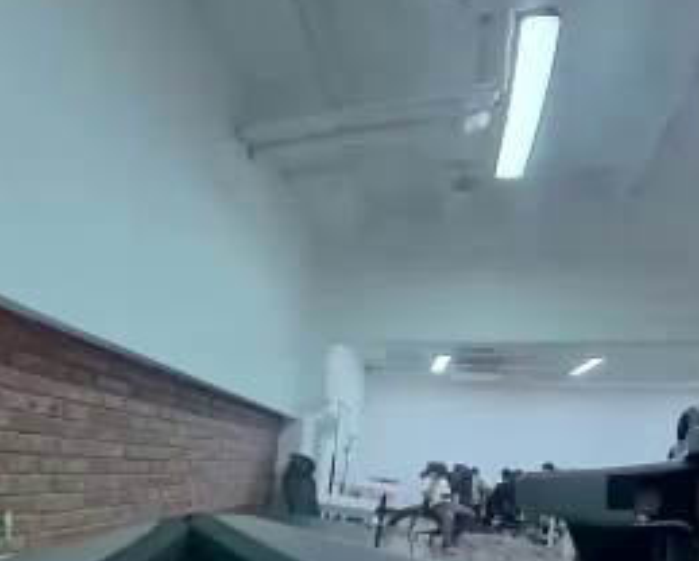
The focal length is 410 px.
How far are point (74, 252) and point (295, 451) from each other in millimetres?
2686

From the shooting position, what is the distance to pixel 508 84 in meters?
2.114

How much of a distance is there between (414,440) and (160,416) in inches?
237.11

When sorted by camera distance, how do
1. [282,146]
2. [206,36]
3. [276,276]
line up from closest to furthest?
[206,36] < [282,146] < [276,276]

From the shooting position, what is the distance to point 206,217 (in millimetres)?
1708

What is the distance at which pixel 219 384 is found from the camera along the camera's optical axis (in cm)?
178.4

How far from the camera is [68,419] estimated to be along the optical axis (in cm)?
97.3

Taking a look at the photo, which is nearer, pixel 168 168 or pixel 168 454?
pixel 168 168

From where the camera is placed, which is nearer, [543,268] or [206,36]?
[206,36]

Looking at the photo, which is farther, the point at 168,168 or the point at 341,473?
the point at 341,473

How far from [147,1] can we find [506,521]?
303.46 inches

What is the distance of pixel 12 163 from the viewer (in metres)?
0.699

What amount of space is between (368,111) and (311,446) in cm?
262.1

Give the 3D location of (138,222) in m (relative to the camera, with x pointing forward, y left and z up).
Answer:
(1.206, 0.661, 0.206)

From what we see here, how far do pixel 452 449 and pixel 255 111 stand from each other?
618.1 cm

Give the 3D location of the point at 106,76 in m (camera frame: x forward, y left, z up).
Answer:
(1.068, 0.694, 0.672)

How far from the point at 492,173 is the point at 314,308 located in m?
1.735

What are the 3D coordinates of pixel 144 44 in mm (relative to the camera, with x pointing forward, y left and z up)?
(1288, 671, 903)

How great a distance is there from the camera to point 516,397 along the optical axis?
23.237 feet

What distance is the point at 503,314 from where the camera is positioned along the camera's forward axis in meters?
3.480

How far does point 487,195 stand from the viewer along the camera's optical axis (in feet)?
12.603

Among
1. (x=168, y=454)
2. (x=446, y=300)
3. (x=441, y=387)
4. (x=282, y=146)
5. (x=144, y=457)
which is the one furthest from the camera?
(x=441, y=387)

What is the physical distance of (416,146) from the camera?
2795mm
